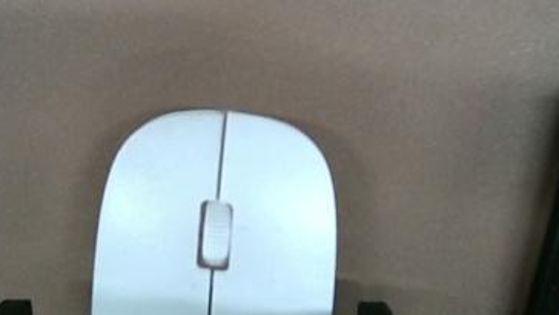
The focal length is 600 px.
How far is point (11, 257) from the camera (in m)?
0.161
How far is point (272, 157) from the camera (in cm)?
13.4
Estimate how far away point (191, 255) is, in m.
0.133
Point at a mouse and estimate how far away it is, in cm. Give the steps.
Location: (215, 280)
Edges: (93, 291), (332, 300)
Apparent size = sqrt((332 - 93)^2 + (300 - 291)^2) = 239 px
True size: about 5.4 cm
Depth = focal length * true size / apparent size = 600 * 5.4 / 239 = 13.6 cm
